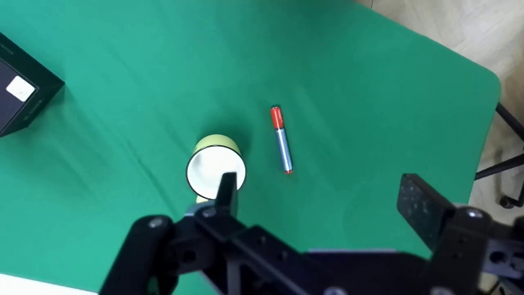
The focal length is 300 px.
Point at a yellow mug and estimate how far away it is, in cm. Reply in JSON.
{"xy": [215, 159], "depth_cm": 55.4}
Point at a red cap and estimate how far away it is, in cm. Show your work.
Position in the image: (275, 110)
Edges: (275, 106), (279, 128)
Size in pixels = sqrt((279 - 275)**2 + (128 - 106)**2) = 22 px
Actual size ~ 4.0 cm
Distance = focal length * actual size / size in pixels = 300 * 4.0 / 22 = 54.5 cm
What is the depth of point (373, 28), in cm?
52.7
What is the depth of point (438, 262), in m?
0.08
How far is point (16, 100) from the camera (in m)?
0.41
